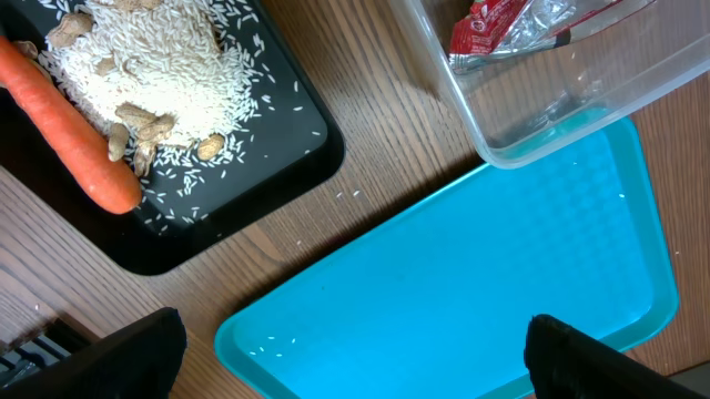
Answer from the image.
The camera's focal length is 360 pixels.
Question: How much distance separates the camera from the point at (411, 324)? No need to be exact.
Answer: about 368 mm

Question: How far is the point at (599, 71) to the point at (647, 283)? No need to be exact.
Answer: about 246 mm

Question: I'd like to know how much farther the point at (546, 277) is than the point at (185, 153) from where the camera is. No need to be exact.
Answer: about 97 mm

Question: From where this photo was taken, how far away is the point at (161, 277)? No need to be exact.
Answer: about 313 mm

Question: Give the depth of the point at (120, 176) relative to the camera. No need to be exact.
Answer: about 246 mm

